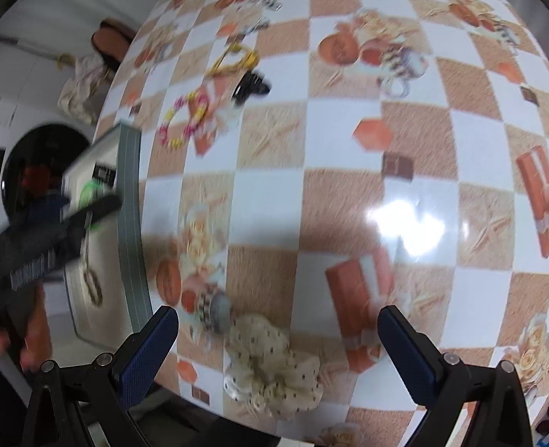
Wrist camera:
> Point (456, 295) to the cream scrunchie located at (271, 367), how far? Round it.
0.15 m.
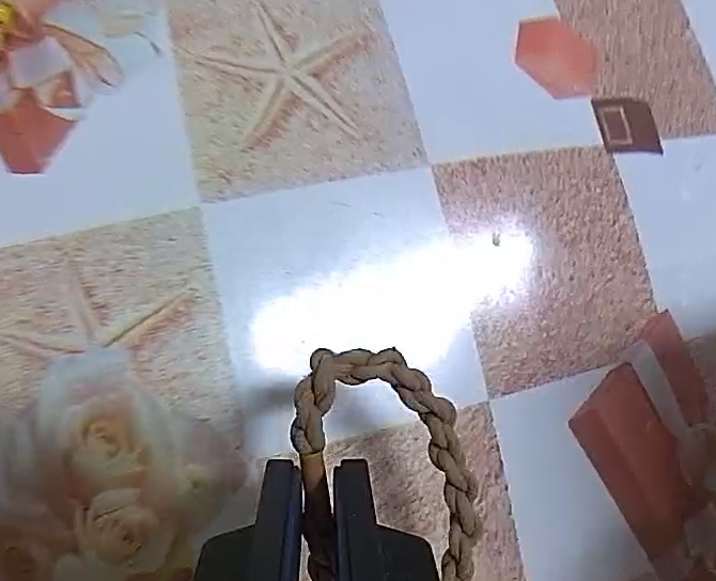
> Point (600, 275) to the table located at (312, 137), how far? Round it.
0.09 m.
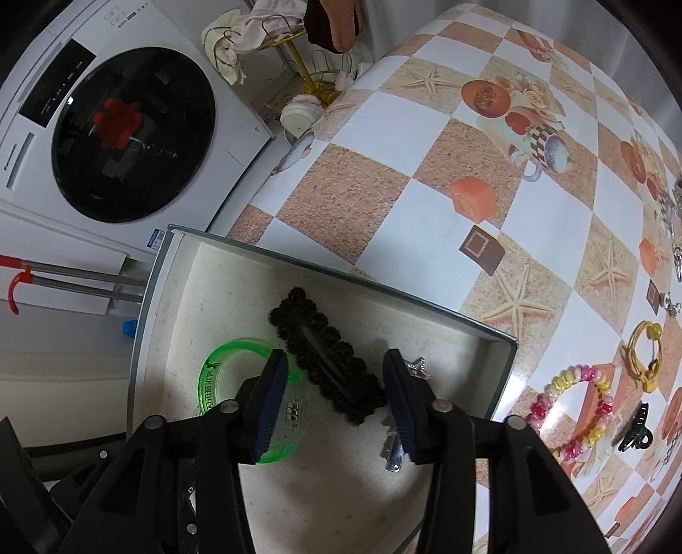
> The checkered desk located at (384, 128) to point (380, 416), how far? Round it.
0.18 m.
